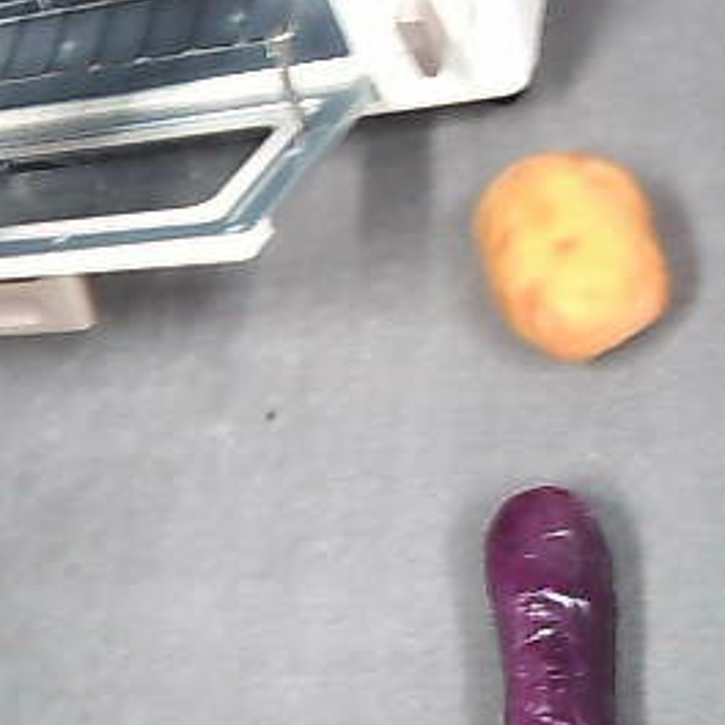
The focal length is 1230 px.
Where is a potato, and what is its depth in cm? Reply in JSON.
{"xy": [561, 223], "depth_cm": 45.4}
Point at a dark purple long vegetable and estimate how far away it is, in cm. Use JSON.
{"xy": [550, 567], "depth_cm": 41.5}
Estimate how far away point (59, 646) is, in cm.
52.8
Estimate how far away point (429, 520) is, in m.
0.488
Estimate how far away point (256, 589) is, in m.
0.504
